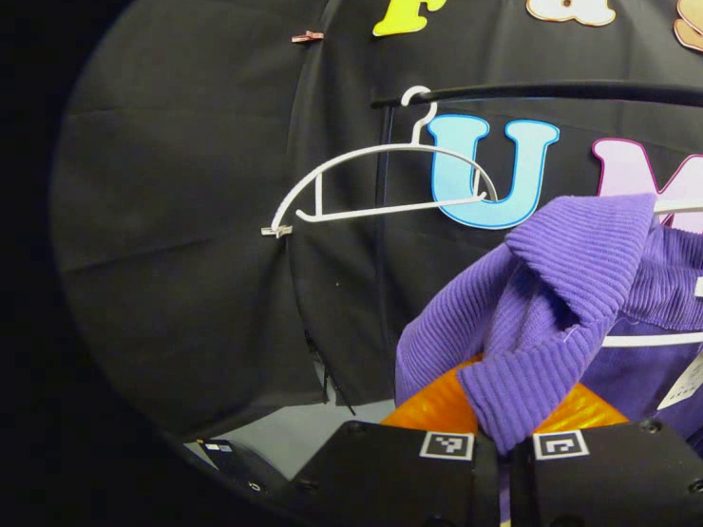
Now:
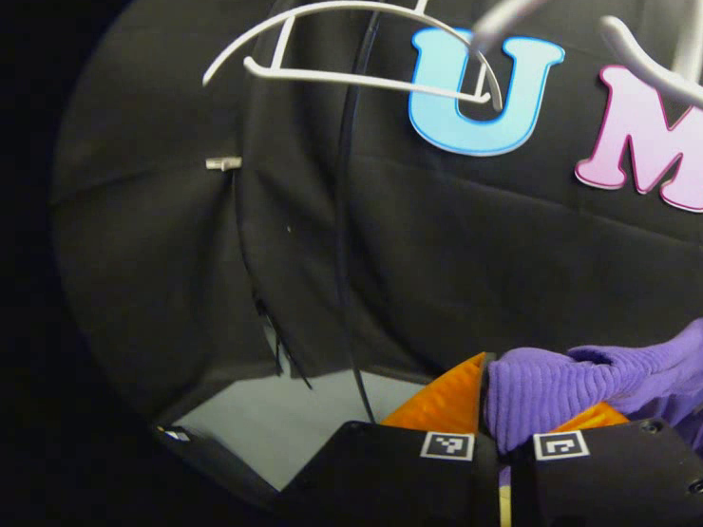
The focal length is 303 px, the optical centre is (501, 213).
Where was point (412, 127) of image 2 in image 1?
[437, 204]
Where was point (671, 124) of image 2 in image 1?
[660, 187]
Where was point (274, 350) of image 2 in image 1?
[322, 382]
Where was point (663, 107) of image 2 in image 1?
[652, 171]
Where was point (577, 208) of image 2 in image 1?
hidden
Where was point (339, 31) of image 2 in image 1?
[364, 114]
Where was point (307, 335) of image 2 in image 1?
[353, 370]
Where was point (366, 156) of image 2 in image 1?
[400, 227]
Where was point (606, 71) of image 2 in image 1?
[598, 145]
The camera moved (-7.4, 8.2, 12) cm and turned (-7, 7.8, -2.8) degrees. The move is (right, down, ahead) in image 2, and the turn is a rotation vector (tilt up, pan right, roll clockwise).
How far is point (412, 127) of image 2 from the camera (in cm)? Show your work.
Match in image 1: (437, 204)
Lens distortion: too large to triangulate
Depth by eye ≈ 61.1 cm
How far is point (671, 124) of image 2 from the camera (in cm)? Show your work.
Match in image 1: (660, 187)
Lens distortion: too large to triangulate
Depth by eye ≈ 55.4 cm
